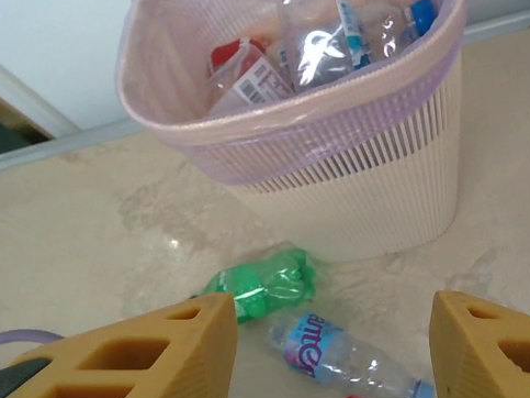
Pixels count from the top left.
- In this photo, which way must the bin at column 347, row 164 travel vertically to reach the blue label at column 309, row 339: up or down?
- down
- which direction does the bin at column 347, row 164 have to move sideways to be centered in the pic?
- left
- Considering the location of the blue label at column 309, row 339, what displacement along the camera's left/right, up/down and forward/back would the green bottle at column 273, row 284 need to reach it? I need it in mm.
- right: 41 millimeters; down: 34 millimeters; back: 57 millimeters
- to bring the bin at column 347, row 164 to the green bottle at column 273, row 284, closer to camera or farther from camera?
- farther
